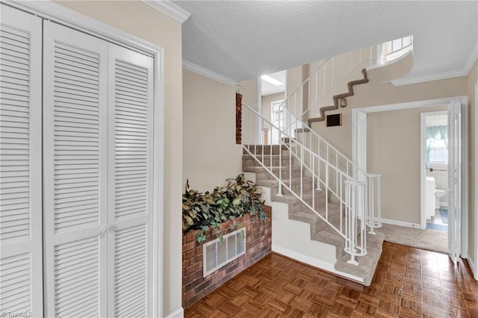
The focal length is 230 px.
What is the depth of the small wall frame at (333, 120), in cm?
393.8
